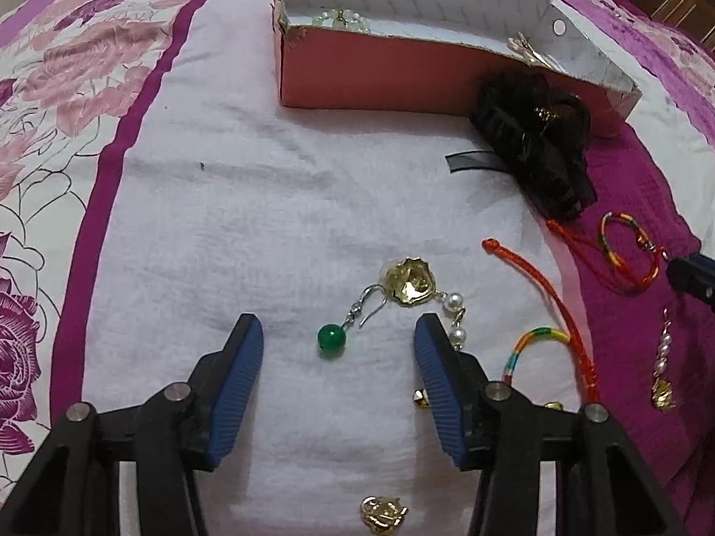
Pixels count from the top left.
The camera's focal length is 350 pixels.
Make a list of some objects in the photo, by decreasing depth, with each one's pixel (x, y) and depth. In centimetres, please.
- black hair clip: [539, 133]; 13.9 cm
- orange cord bracelet: [632, 284]; 13.7 cm
- green bead earring: [331, 338]; 11.2 cm
- orange cord bracelet: [587, 369]; 11.1 cm

